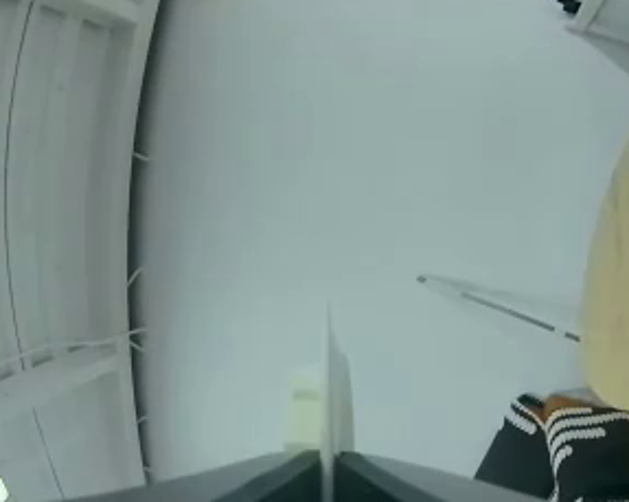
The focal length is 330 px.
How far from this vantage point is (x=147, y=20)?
58.29 inches

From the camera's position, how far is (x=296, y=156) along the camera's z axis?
1.35 meters

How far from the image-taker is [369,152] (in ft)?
4.00

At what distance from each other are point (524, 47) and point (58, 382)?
8.472 ft

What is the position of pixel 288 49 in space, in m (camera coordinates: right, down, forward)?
(-0.118, -0.851, 1.319)

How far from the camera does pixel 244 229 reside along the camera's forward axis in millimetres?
1492

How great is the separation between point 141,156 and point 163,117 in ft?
0.81

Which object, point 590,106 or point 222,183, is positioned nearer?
point 590,106

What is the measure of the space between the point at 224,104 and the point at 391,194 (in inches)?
34.59

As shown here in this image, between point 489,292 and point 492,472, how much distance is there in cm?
73.9

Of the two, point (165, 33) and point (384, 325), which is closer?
point (384, 325)

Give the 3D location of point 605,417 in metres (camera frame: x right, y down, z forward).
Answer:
(0.897, 0.490, 0.721)

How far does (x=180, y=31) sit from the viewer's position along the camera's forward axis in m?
1.56

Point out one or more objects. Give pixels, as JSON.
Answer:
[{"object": "plate", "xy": [336, 386]}]

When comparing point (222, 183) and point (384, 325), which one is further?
point (222, 183)

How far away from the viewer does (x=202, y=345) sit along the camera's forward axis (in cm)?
169.2

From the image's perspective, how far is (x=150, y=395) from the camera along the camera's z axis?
1.98 metres

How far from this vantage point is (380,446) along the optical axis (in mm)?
1309
